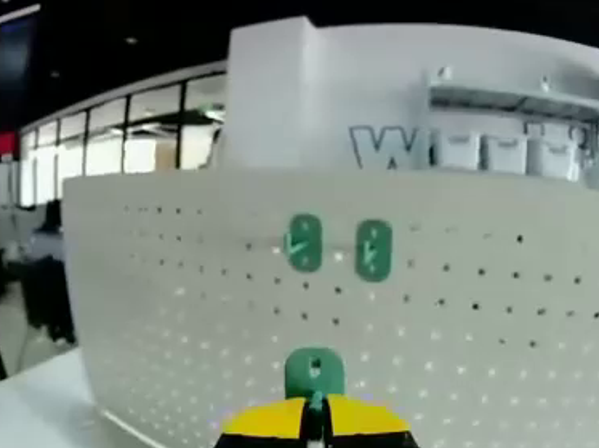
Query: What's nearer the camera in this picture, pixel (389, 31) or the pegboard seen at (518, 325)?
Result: pegboard seen at (518, 325)
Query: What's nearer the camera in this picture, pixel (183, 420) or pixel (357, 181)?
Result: pixel (357, 181)
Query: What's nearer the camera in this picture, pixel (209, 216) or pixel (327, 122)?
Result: pixel (209, 216)
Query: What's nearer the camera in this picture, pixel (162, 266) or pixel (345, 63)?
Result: pixel (162, 266)
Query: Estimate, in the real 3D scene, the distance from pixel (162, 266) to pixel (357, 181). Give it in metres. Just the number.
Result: 0.208
